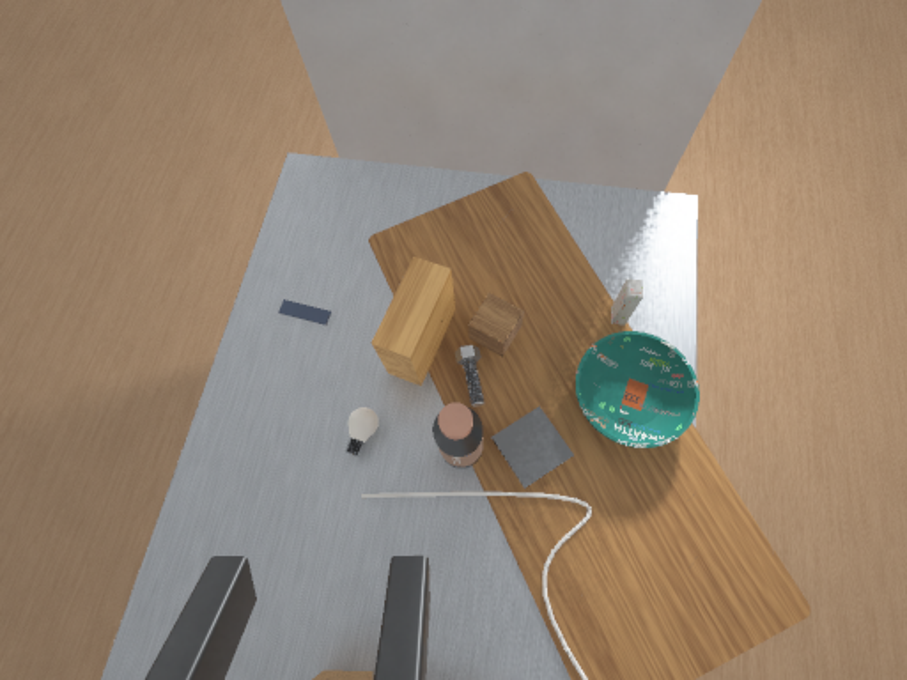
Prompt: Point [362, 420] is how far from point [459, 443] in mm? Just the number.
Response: 142

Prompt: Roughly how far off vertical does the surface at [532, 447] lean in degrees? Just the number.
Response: 90

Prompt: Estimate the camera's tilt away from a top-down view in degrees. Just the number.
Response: 22

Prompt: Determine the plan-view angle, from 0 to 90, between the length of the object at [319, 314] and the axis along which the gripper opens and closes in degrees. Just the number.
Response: 16

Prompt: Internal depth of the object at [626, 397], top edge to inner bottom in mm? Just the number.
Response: 28

